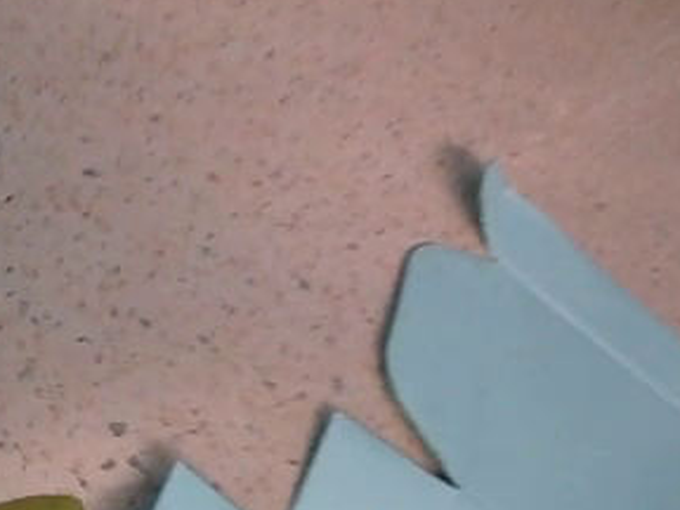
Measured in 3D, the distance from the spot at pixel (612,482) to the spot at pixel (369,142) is 155 mm.
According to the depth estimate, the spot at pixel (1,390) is 213 mm from the camera.
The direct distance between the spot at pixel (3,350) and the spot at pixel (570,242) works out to 247 mm.
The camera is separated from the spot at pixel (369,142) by 332 mm.
